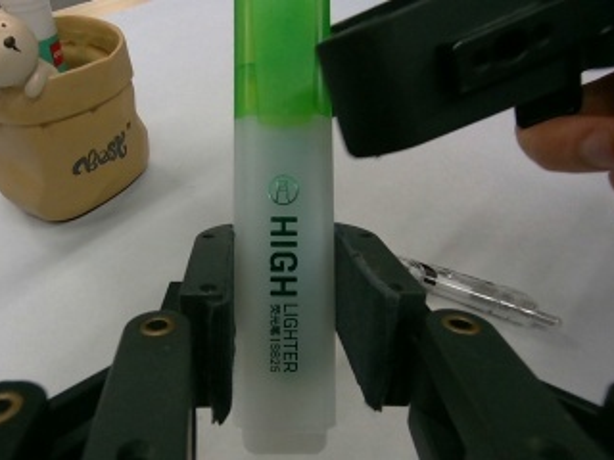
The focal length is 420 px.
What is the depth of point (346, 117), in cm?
7.9
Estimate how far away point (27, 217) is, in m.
0.227
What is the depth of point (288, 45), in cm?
8.3
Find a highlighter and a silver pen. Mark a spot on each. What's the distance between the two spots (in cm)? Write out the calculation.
Highlighter: at (284, 186), depth ≈ 8.4 cm
Silver pen: at (499, 301), depth ≈ 18.5 cm
Difference across the image ≈ 11.2 cm
Depth difference = 18.5 − 8.4 = 10.1 cm
Total distance = √(difference across the image² + depth difference²) = √(11.2² + 10.1²) = 15.1 cm
